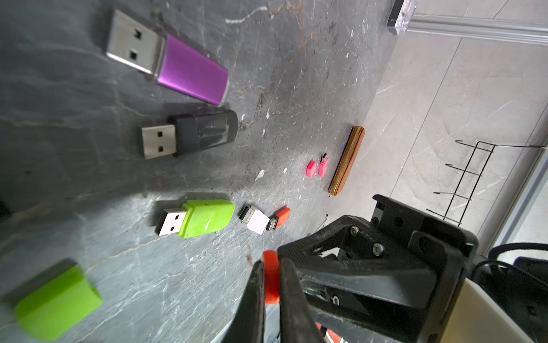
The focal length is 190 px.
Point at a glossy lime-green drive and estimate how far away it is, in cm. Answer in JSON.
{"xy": [208, 217], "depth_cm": 11.5}
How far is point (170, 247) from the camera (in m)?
0.11
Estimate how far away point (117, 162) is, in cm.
7.1
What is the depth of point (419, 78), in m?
0.69
